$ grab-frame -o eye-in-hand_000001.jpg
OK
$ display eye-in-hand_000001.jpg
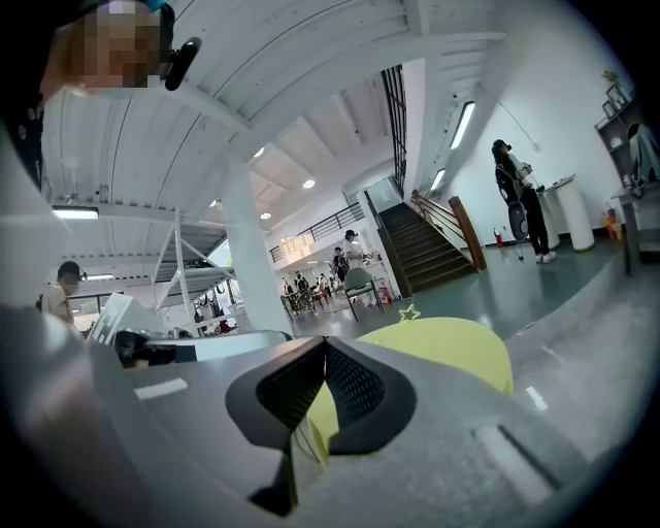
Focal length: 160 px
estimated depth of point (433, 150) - 2.43 metres
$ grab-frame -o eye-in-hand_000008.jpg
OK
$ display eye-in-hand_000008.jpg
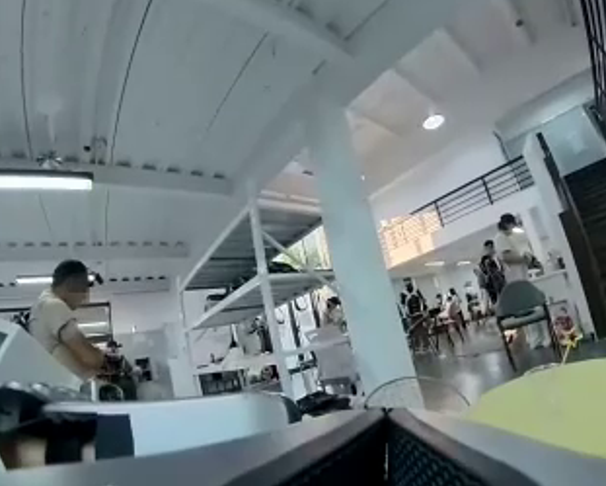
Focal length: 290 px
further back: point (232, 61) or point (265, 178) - point (265, 178)
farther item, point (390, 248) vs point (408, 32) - point (390, 248)
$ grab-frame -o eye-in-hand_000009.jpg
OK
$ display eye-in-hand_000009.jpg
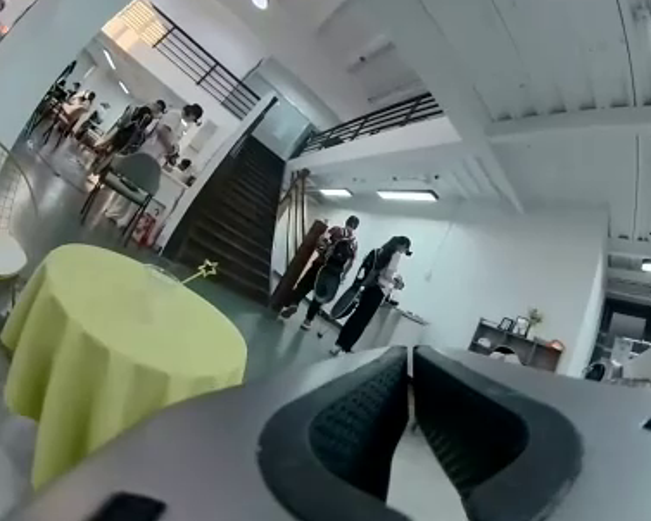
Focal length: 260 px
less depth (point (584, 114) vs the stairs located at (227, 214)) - point (584, 114)
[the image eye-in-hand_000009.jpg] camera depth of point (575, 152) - 1.40 metres
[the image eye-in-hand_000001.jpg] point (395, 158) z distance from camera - 4.32 metres
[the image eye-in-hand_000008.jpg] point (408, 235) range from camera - 7.54 metres
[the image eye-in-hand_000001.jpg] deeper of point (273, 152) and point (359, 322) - point (273, 152)
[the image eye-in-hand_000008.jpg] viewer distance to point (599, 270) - 2.27 metres
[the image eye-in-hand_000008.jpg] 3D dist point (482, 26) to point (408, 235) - 5.31 metres
